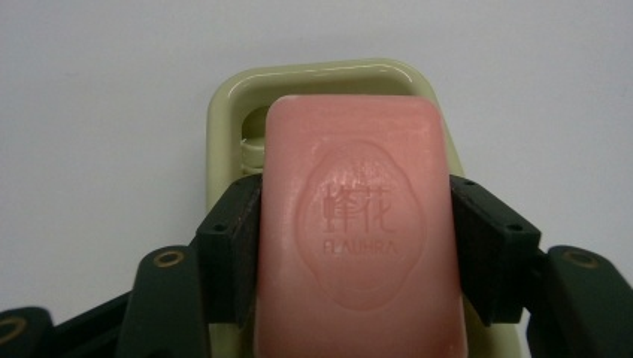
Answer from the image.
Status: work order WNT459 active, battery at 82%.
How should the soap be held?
Gently but firmly, by its sides.
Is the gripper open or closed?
Partly open, around the soap.
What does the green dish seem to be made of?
It seems to be made of smooth, glossy plastic.
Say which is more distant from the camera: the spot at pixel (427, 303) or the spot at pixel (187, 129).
The spot at pixel (187, 129).
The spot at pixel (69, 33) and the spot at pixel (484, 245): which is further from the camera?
The spot at pixel (69, 33) is more distant.
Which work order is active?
The active work order is WNT459.
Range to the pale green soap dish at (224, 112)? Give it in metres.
Its depth is about 0.11 meters.
